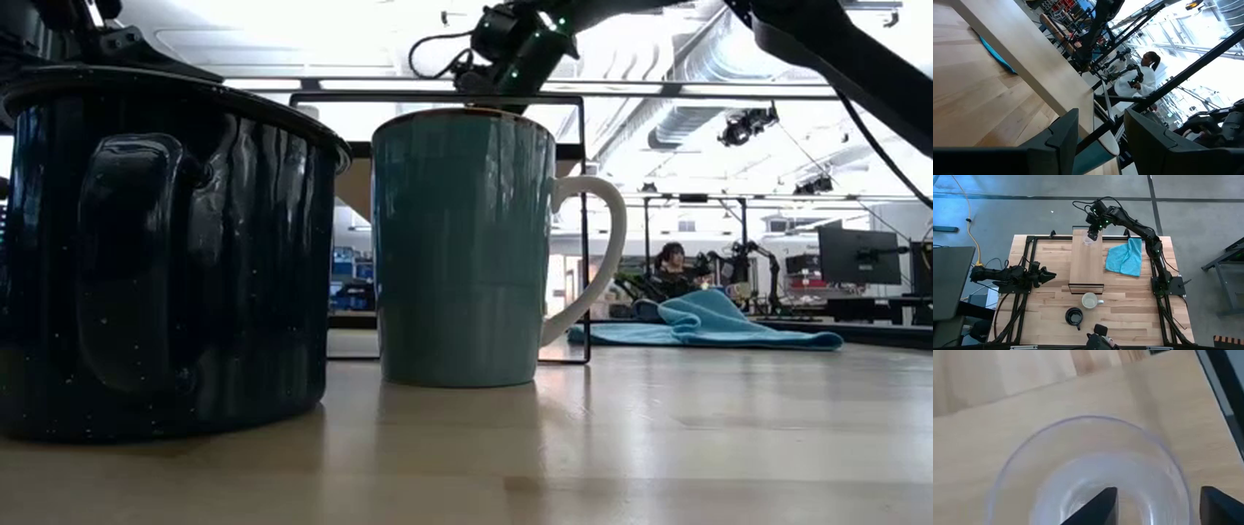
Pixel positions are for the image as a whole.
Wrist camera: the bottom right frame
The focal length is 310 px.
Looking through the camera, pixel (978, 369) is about 0.40m away.
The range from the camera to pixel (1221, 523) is 0.08m.
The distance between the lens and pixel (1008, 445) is 0.21m.
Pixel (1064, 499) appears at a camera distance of 0.19m.
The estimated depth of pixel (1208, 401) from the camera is 0.20m.
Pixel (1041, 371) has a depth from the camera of 0.39m.
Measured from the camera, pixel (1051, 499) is 0.19m away.
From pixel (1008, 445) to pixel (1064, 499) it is 0.05m.
